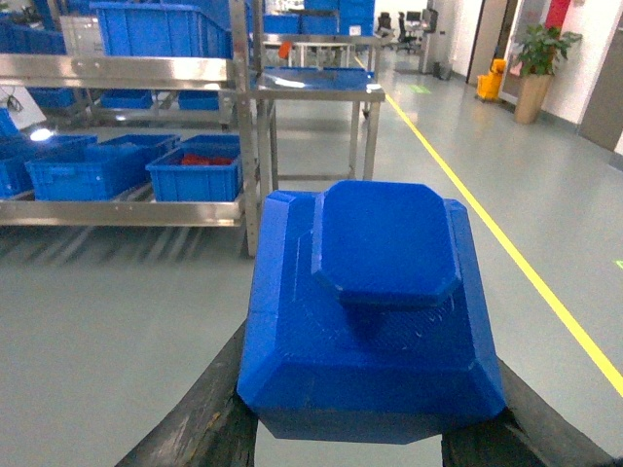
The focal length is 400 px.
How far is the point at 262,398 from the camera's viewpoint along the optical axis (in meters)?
0.07

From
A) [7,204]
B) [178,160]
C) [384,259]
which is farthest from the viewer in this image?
[178,160]

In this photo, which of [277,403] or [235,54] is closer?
[277,403]

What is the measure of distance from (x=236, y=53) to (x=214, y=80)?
15.4cm

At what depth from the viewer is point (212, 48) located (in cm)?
146.5

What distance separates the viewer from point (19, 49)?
1.74 meters

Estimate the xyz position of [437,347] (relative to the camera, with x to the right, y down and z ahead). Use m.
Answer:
(0.020, 0.017, 0.066)

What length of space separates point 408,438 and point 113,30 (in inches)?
62.30

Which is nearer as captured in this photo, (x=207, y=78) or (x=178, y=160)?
(x=207, y=78)

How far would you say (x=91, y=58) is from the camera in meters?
1.31

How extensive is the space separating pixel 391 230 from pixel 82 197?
74.78 inches

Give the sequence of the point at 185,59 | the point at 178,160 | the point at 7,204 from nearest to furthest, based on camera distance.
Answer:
the point at 185,59 < the point at 7,204 < the point at 178,160

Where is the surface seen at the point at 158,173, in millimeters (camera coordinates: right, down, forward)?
(-648, -282, 1568)

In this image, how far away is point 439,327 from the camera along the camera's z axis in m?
0.07

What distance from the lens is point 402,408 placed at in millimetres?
69

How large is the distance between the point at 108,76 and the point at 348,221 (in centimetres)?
158.5

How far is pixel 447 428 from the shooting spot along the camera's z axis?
0.07 meters

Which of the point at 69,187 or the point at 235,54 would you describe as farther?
the point at 69,187

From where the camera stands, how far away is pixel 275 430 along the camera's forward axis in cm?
8.2

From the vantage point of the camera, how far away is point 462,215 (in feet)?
0.25

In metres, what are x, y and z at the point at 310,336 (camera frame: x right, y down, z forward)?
(-0.002, 0.015, 0.064)

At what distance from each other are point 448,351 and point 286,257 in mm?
32

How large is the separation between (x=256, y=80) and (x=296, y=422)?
1912 millimetres
